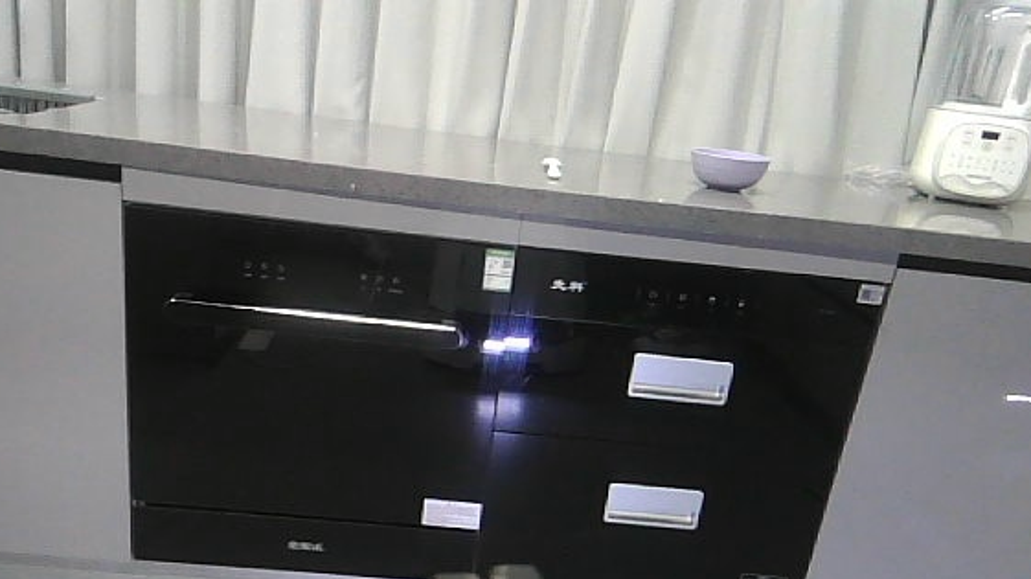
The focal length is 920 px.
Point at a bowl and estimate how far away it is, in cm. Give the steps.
Pixel: (726, 170)
Opposite edges: (694, 167), (763, 173)
Apparent span = sqrt((763 - 694)^2 + (173 - 167)^2) = 69 px
Real span: about 11.0 cm
Distance from the camera = focal length * real span / apparent span = 920 * 11.0 / 69 = 146.7 cm
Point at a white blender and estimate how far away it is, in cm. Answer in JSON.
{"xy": [980, 133], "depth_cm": 169.6}
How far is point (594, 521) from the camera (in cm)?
158.4
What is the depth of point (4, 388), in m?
1.45
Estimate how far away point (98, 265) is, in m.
1.38
